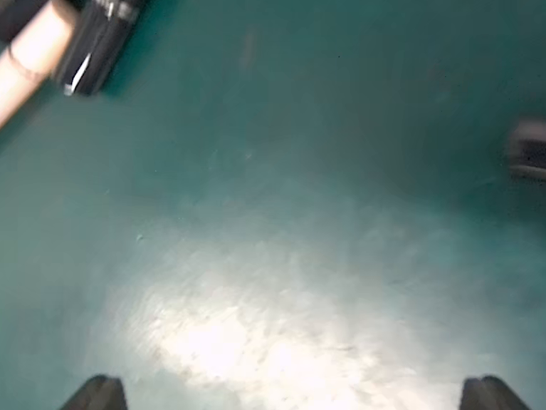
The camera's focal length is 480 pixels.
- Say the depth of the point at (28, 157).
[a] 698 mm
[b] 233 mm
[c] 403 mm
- [b]
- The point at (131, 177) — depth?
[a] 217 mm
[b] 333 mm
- [a]
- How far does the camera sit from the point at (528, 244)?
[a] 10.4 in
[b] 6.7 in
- [b]
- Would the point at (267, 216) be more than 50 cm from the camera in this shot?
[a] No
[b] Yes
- [a]
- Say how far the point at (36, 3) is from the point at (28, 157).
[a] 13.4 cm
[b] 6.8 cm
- [b]
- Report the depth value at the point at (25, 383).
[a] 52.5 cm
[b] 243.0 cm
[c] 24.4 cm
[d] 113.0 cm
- [c]
